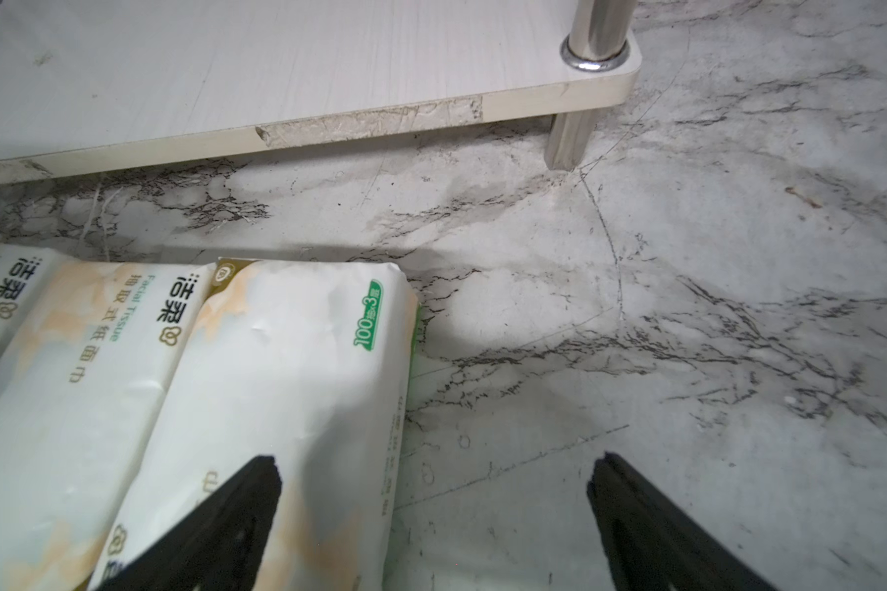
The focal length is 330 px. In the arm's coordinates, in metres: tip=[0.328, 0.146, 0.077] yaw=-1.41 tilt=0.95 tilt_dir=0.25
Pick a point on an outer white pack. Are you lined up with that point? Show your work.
Outer white pack: pixel (289, 386)
Going straight down, the gripper lands at: (454, 477)
Offset right in the image ≈ -0.054 m
Offset up in the image ≈ 0.027 m
Image right, in the arm's axes = (cos(yaw), sin(yaw)) = (cos(-1.41), sin(-1.41)) = (0.160, -0.987)
Image up, in the arm's axes = (-sin(yaw), cos(yaw)) = (0.987, 0.160)
Move = offset right × image right + offset up × image up = -0.054 × (0.160, -0.987) + 0.027 × (0.987, 0.160) = (0.018, 0.058) m
Target = tip + move = (0.328, 0.146) + (0.018, 0.058) = (0.346, 0.204) m
Distance to move = √(0.018² + 0.058²) = 0.061 m
Lined up (within 0.02 m)? 0.061 ≥ 0.02, so no
